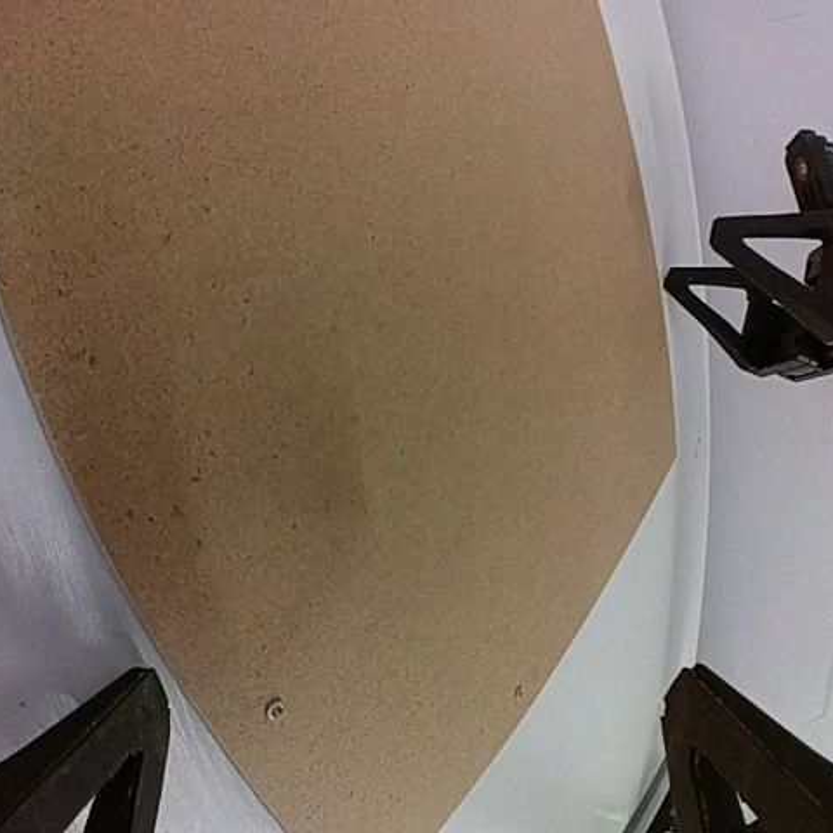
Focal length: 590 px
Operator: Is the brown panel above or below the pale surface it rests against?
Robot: Above
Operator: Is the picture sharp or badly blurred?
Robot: Fairly sharp
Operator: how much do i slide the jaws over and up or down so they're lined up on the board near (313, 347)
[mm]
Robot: left by 21 millimeters, up by 47 millimeters
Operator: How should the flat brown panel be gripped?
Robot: By its edge
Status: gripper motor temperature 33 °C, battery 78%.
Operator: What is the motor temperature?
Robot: 33 °C
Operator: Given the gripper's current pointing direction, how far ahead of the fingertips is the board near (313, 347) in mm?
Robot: 53 millimeters
